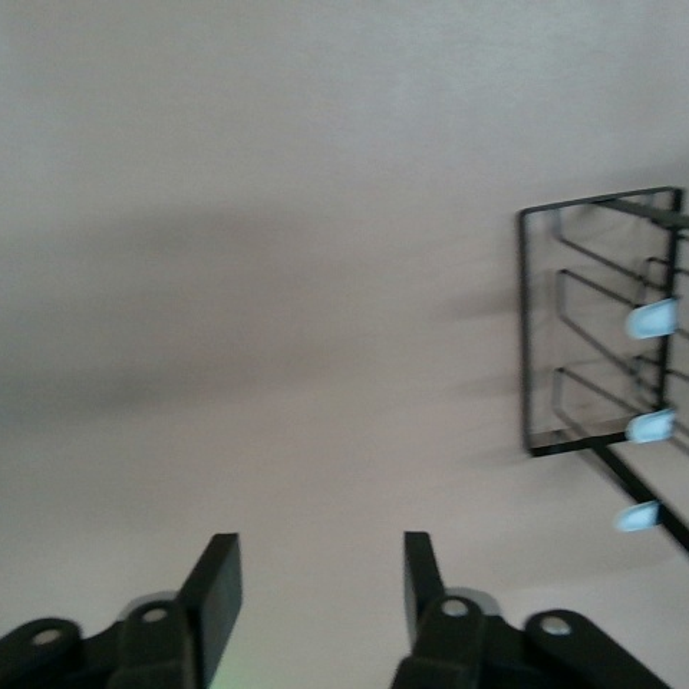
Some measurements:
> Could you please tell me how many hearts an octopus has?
An octopus has three hearts.
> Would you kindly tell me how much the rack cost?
Sorry, the photo can't show that.
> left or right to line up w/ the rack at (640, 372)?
right
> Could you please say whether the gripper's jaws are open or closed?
They are open.
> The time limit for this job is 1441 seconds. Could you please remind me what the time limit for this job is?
The time limit for this job is 1441 seconds.
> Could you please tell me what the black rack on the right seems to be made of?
It seems to be made of black-coated metal wire or rods.
